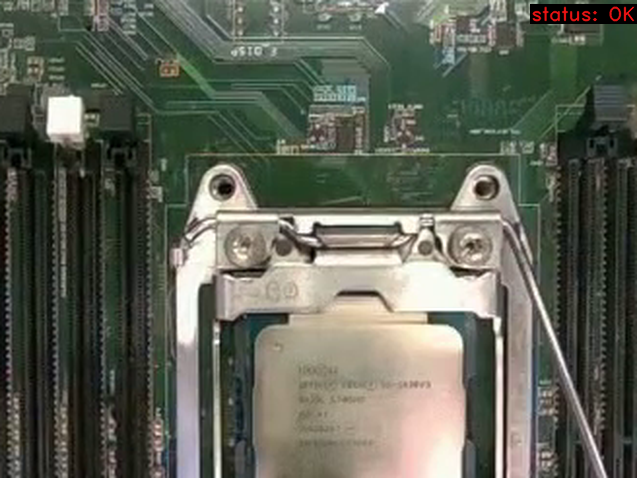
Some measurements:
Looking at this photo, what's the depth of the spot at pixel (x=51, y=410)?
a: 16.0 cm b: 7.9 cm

a

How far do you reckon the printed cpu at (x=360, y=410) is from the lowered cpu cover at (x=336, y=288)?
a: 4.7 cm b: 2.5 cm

b

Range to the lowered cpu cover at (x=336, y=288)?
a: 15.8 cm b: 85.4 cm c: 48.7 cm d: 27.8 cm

a

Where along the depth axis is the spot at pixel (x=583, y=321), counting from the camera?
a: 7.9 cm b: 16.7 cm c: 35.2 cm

b

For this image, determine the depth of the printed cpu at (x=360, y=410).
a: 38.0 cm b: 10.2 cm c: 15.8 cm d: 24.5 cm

c

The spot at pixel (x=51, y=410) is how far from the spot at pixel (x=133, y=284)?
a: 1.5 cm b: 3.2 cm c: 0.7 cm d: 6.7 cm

b

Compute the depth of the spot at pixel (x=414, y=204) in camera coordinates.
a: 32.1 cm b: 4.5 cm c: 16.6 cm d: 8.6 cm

c

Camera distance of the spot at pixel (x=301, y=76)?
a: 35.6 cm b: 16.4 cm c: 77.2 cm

b

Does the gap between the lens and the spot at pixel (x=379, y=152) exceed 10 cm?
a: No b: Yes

b

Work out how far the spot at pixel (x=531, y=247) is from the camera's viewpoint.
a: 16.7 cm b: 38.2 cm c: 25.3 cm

a

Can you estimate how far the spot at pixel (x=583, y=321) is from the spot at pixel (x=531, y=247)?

1.9 cm

